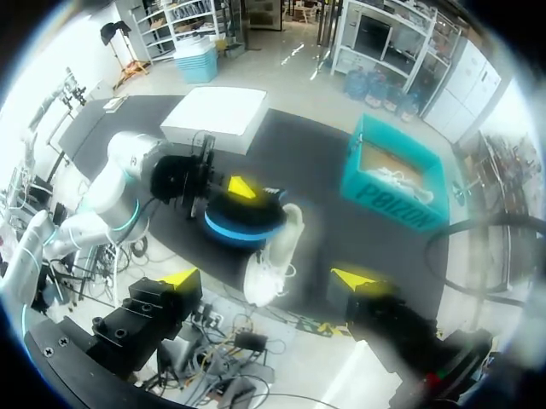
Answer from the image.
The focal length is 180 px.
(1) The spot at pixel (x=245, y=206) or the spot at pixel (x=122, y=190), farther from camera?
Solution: spot at pixel (x=122, y=190)
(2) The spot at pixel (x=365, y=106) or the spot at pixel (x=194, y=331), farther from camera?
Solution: spot at pixel (x=365, y=106)
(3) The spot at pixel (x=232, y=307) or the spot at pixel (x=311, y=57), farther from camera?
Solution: spot at pixel (x=311, y=57)
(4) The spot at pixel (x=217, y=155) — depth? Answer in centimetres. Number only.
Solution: 64.0
